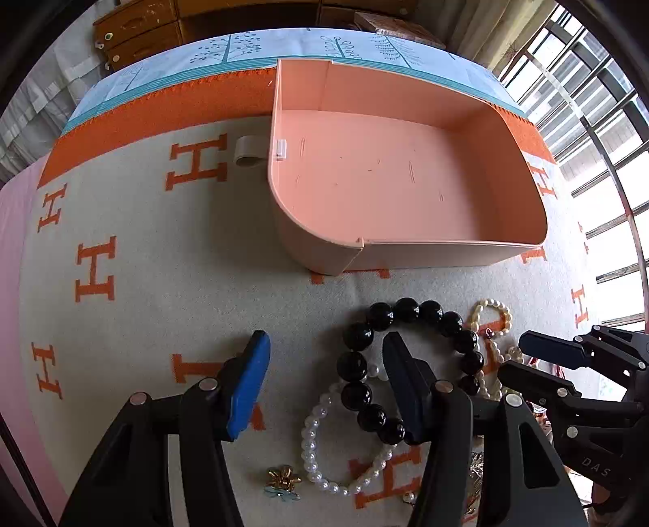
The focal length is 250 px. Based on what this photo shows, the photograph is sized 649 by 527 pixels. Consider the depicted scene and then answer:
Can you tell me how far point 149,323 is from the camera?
116 millimetres

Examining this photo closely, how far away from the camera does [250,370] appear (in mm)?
87

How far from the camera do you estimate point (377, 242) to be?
9.0cm

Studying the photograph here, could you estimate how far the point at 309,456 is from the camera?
110 millimetres

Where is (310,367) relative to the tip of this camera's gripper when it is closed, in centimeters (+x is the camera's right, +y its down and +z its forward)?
(-0.6, 1.3, -0.8)

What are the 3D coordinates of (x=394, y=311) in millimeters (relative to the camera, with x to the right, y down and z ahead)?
(38, 20, 129)

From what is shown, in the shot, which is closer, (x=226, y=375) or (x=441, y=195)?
(x=226, y=375)

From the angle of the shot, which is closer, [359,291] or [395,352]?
[395,352]

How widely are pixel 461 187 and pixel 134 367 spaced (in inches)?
9.85

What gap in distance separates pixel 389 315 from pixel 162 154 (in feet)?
0.613

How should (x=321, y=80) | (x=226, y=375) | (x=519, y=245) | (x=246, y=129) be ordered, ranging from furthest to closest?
(x=246, y=129) > (x=321, y=80) > (x=519, y=245) > (x=226, y=375)

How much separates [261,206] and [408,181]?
0.097m

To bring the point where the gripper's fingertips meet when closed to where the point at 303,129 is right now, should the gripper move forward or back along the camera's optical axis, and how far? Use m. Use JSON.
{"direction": "forward", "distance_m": 0.019}

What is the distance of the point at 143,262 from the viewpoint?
0.401ft

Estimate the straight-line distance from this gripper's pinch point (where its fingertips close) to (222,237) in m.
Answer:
0.079

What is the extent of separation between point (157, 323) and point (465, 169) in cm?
24.0

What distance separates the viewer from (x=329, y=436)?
0.375ft

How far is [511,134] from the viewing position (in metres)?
0.129

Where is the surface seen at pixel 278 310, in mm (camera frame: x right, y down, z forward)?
(-23, 18, 127)

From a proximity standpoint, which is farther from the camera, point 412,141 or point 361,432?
point 412,141

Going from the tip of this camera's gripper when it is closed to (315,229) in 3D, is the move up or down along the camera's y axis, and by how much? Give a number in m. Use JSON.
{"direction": "up", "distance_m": 0.060}

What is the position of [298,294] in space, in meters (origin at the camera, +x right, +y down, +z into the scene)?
(-0.013, 0.010, 0.130)

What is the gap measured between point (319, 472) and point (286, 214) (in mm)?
135

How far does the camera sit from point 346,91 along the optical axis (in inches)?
5.40

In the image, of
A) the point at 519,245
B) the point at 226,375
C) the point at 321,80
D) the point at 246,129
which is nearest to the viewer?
the point at 226,375

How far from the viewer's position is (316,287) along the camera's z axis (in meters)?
0.132

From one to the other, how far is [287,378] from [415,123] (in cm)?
20.3
